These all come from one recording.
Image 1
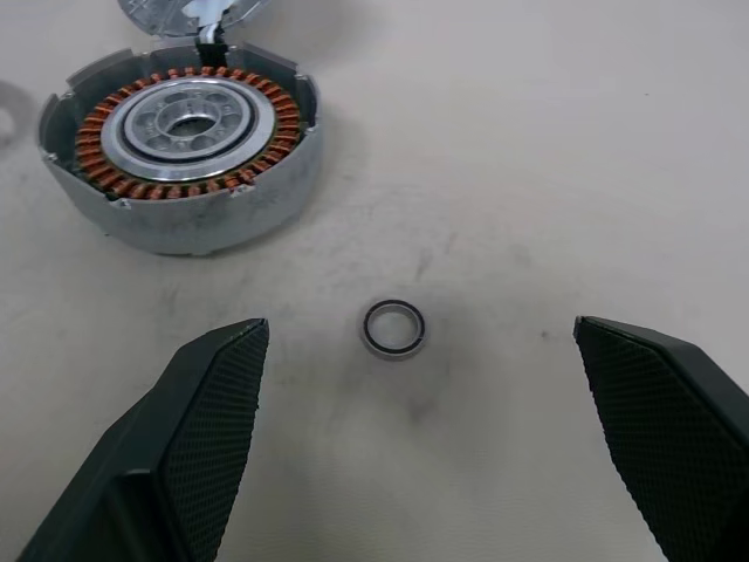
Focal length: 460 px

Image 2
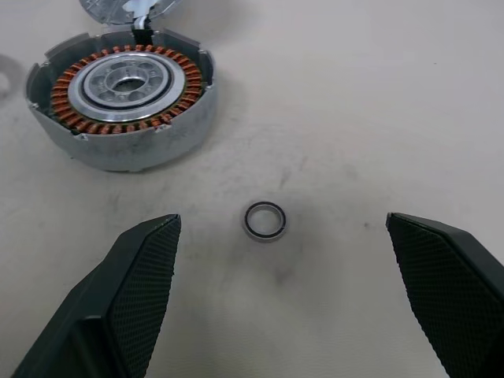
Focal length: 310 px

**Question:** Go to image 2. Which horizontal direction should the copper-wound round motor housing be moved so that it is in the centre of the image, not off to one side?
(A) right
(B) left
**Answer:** A

